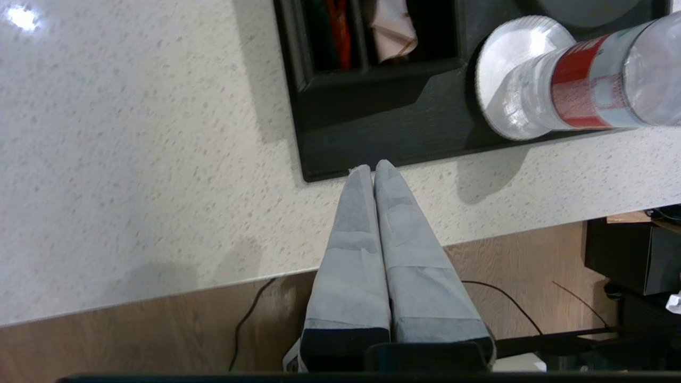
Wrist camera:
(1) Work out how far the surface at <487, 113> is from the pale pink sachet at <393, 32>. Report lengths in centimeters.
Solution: Measured point to point, the surface at <487, 113> and the pale pink sachet at <393, 32> are 13.8 centimeters apart.
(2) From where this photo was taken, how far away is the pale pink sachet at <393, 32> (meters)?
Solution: The distance between the lens and the pale pink sachet at <393, 32> is 0.222 meters.
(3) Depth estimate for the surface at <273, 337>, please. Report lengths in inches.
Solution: The depth of the surface at <273, 337> is 44.5 inches.
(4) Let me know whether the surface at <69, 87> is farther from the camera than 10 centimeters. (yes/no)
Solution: Yes.
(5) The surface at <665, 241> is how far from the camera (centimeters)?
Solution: The z-distance from the camera to the surface at <665, 241> is 108.7 centimeters.
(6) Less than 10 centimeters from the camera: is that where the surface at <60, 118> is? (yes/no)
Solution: No.
